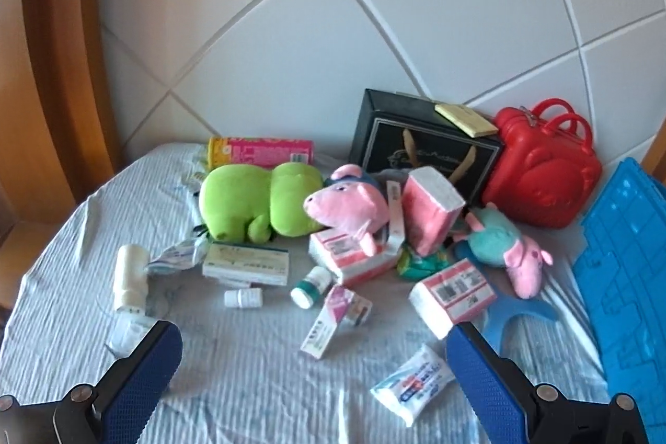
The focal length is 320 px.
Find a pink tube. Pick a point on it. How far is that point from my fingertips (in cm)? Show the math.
Where the fingertips would meet: pixel (315, 314), depth ≈ 13.1 cm
Pink tube: pixel (264, 149), depth ≈ 60.9 cm
Forward = object depth - fingertip depth = 60.9 - 13.1 = 47.8 cm
Right of the fingertips ≈ -10.0 cm
Down from the fingertips ≈ -19.1 cm
Total distance = √(forward² + right² + down²) = √(47.8² + (-10.0)² + (-19.1)²) = 52.4 cm
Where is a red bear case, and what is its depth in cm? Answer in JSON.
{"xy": [540, 170], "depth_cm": 53.5}
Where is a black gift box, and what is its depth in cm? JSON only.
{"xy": [420, 145], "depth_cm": 56.2}
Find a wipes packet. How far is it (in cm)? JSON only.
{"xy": [412, 383], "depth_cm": 37.6}
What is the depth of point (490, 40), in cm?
50.8
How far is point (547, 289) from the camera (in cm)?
53.1
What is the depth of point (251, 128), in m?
0.69
